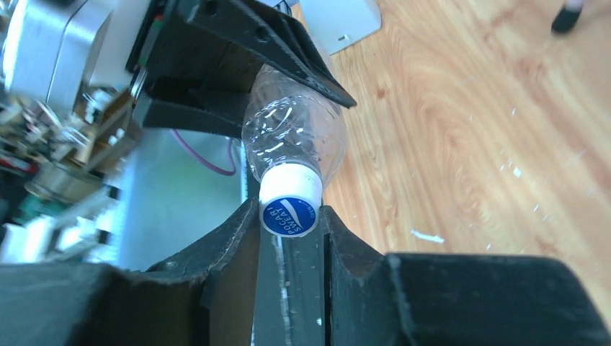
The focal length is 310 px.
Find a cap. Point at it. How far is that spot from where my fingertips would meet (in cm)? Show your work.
Where the fingertips would meet: at (289, 208), depth ≈ 14.9 cm
Cap: at (291, 183), depth ≈ 14.3 cm
Forward = object depth - fingertip depth = 14.3 - 14.9 = -0.6 cm
Right of the fingertips ≈ 0.1 cm
Down from the fingertips ≈ -1.2 cm
Straight-line distance = √(forward² + right² + down²) = √((-0.6)² + 0.1² + (-1.2)²) = 1.3 cm
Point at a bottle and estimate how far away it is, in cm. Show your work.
Pixel: (293, 130)
Edge pixels: (242, 138), (334, 175)
Apparent size = √((334 - 242)² + (175 - 138)²) = 99 px
True size ≈ 5.8 cm
Depth = focal length · true size / apparent size = 310 · 5.8 / 99 = 18.2 cm
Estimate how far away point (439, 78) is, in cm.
39.2
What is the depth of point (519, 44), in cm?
35.2
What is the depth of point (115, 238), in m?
0.649
